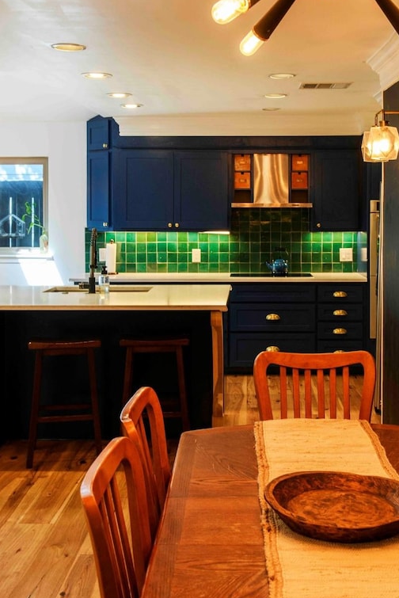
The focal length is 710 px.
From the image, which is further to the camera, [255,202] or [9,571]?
[255,202]

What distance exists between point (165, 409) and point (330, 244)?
3.39m

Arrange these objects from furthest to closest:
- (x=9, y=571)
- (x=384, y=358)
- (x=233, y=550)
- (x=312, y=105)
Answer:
(x=312, y=105) > (x=384, y=358) > (x=9, y=571) > (x=233, y=550)

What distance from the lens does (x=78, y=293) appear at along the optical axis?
4.90m

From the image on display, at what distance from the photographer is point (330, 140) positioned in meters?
6.80

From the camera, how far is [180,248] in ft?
23.8

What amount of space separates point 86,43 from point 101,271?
11.1ft

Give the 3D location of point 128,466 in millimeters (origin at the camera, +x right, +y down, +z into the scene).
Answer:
(-152, 360, 1523)

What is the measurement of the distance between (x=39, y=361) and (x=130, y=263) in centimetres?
323

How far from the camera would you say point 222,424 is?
4.21 metres

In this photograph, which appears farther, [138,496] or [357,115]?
[357,115]

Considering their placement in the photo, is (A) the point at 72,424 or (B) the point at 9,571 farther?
(A) the point at 72,424

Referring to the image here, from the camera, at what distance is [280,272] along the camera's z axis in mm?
6972

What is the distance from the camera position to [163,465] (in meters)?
2.00

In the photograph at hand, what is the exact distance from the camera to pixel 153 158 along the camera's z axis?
6.83 m

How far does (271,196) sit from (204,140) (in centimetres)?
85

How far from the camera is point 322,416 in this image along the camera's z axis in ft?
8.19

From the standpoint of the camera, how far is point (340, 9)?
328 centimetres

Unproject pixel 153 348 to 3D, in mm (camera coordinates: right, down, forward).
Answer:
(-272, 288, 4162)

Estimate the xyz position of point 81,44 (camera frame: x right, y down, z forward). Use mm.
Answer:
(-654, -1414, 3939)

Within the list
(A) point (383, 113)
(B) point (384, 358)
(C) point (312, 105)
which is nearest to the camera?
(A) point (383, 113)

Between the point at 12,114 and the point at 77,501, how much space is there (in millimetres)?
4579

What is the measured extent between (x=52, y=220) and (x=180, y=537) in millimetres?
6029
